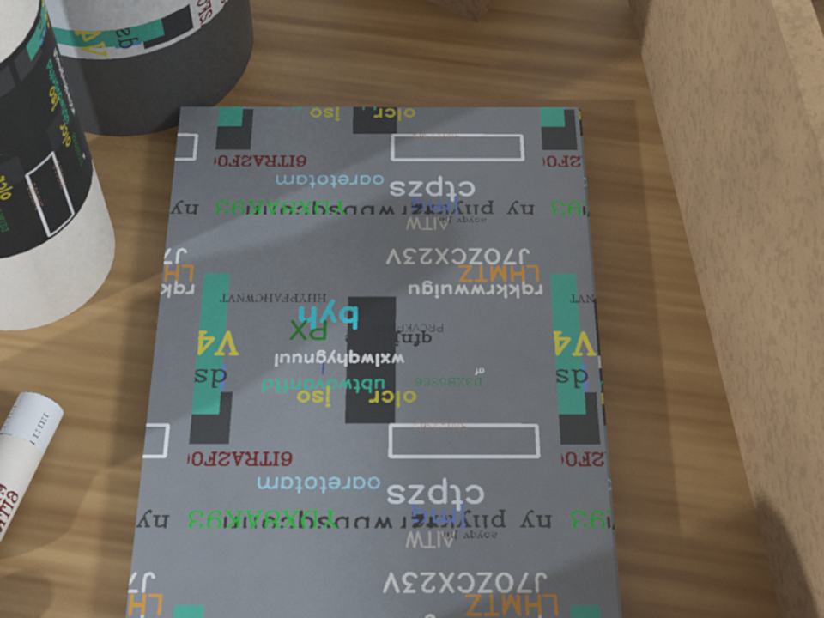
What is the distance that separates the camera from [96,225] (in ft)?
1.47

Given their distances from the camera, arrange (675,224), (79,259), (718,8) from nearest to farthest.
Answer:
(718,8) < (79,259) < (675,224)

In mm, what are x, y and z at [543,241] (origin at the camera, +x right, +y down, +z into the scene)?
(43, -22, 463)

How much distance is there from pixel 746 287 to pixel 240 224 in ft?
0.53

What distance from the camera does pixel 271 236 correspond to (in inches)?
18.27

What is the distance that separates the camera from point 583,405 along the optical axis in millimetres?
432

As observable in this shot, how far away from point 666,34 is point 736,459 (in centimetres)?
14.6

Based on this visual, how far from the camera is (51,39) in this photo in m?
0.39

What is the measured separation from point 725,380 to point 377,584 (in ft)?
0.42

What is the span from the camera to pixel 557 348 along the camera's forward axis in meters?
0.44

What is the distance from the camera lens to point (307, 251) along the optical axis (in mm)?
461

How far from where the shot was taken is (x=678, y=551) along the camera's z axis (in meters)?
0.42

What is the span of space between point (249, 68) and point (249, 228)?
0.258 feet

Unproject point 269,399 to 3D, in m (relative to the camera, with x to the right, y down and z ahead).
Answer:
(-0.043, 0.027, 0.433)

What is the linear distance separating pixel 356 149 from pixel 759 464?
168 mm

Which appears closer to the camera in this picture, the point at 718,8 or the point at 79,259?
the point at 718,8

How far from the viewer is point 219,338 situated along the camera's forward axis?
0.44m

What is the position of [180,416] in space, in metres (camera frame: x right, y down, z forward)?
(-0.069, 0.032, 0.429)

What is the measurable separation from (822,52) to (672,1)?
11.6cm

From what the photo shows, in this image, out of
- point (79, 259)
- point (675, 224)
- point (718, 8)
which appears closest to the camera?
point (718, 8)

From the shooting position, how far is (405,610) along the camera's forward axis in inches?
15.67

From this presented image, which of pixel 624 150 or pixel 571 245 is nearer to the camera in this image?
pixel 571 245
